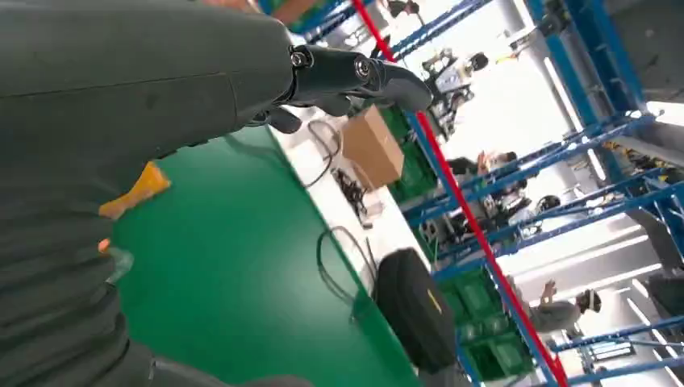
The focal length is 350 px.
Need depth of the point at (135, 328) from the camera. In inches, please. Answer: About 13.8 inches from the camera.
